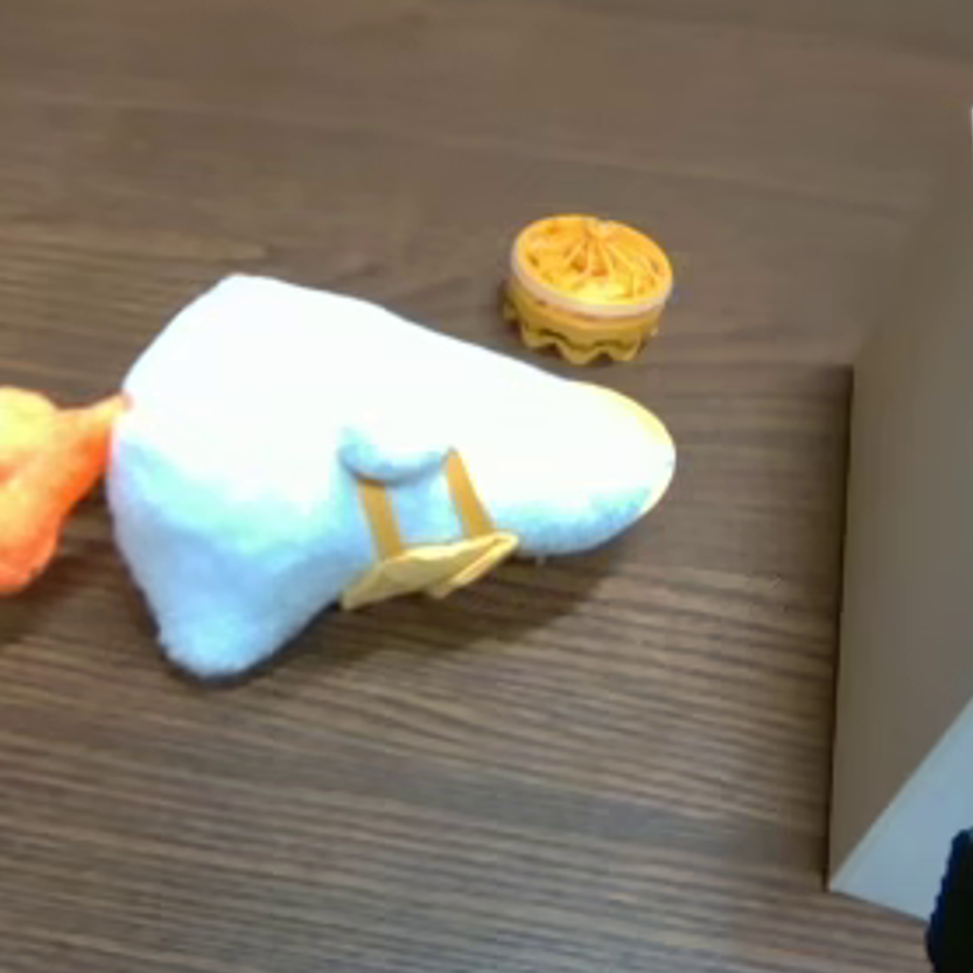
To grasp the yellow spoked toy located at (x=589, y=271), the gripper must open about 5 centimetres.
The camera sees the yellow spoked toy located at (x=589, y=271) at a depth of 36 centimetres.
